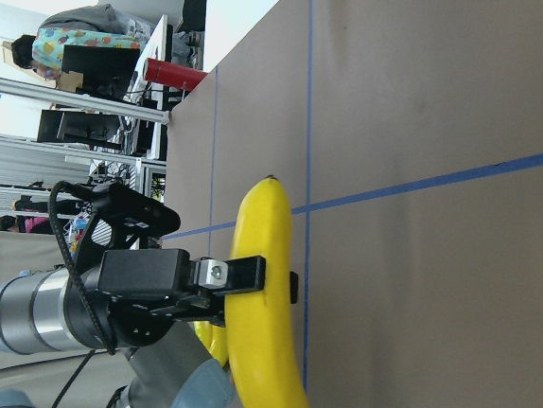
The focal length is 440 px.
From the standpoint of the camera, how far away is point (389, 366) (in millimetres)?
497

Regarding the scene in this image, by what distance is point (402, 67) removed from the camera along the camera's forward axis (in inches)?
20.56

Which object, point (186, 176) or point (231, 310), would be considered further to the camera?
point (186, 176)

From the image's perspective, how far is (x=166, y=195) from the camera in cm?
136.9

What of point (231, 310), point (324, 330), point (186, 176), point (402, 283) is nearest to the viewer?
point (231, 310)

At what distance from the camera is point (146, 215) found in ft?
1.194

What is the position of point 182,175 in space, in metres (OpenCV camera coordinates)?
(-0.254, -0.081, 1.239)

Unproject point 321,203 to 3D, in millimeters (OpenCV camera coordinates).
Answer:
(73, -1, 642)

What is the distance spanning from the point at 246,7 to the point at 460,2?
0.852 metres

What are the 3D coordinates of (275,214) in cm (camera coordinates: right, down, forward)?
(0.3, 0.7, 29.5)

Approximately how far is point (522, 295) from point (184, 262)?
297 millimetres

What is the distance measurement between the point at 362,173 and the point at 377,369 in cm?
24.0

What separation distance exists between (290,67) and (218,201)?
0.362 metres

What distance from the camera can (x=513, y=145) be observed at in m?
0.393

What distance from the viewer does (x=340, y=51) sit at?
0.632m

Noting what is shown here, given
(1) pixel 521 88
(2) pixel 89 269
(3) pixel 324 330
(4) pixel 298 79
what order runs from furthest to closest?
(4) pixel 298 79 > (3) pixel 324 330 > (1) pixel 521 88 > (2) pixel 89 269

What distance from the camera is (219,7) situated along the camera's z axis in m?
1.376

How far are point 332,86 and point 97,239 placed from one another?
1.368 ft

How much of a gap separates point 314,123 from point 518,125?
0.328 m

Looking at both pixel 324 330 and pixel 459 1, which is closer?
pixel 459 1

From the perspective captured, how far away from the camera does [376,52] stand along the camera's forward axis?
565mm

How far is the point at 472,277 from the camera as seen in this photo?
16.39 inches

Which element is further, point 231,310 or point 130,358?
point 130,358
